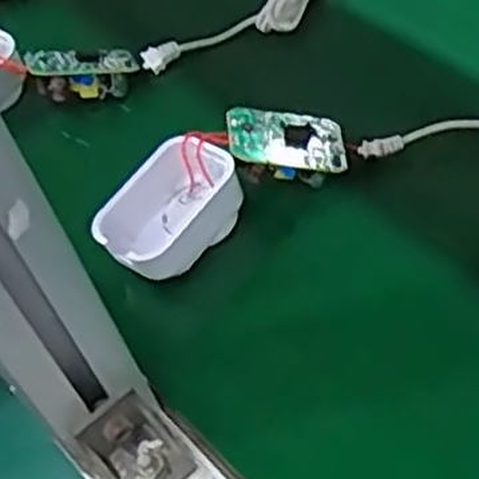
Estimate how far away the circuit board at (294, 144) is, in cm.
43.3
